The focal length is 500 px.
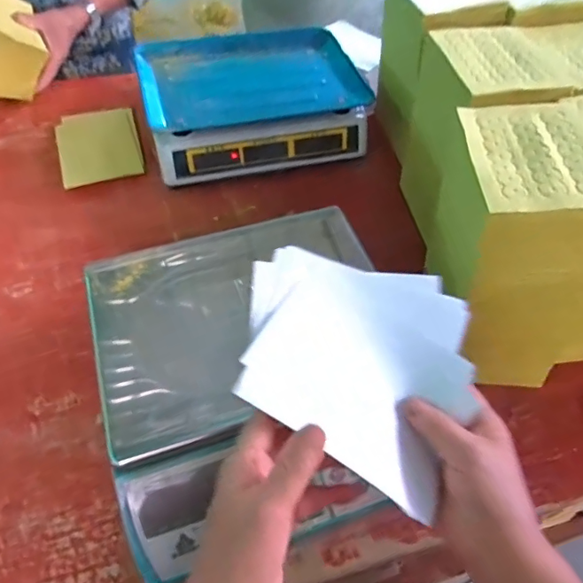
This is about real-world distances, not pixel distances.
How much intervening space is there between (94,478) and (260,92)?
57.2 centimetres

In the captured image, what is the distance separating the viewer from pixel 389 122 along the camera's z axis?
0.788m

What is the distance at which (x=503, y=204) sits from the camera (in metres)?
0.416

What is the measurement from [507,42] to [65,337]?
0.635 m

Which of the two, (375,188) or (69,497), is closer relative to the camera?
(69,497)

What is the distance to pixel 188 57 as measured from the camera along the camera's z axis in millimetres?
804

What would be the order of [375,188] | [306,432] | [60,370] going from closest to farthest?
[306,432] < [60,370] < [375,188]

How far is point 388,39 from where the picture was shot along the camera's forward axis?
75.1 cm

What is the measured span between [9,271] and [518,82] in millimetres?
656

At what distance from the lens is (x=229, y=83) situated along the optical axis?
760 mm

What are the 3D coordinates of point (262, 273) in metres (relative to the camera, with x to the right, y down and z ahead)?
(-0.023, -0.014, 0.390)

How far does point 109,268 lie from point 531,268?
16.50 inches

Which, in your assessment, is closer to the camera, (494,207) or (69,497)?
(494,207)

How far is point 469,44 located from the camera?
23.31 inches

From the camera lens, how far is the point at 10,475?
0.494 m

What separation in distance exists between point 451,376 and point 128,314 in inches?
11.94

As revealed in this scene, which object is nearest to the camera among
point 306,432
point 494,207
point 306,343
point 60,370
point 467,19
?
point 306,432

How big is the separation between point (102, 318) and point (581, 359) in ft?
1.780

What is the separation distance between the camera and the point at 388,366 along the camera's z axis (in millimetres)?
385

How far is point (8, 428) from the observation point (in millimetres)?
518

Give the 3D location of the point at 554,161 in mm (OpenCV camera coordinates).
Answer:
(233, -115, 442)

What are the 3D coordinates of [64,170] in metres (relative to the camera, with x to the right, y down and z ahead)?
(-0.342, -0.182, 0.748)

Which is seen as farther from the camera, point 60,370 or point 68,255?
point 68,255
